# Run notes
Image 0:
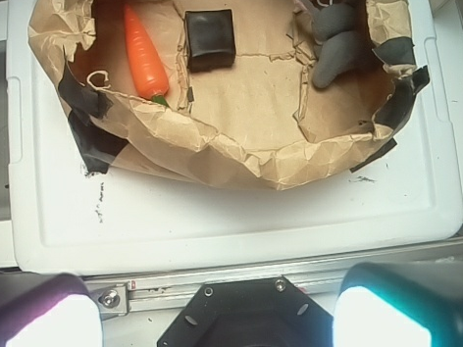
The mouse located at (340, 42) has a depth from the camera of 0.271 meters.
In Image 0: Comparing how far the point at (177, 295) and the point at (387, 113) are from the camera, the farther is the point at (177, 295).
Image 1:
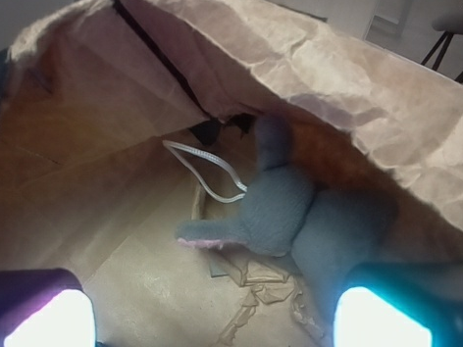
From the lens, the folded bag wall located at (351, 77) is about 0.060 meters away.
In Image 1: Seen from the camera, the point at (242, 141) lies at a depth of 0.164 meters.
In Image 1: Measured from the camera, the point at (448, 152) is 0.062 meters away.
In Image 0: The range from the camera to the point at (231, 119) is 0.289 meters.
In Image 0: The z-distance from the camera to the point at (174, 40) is 0.294 meters.
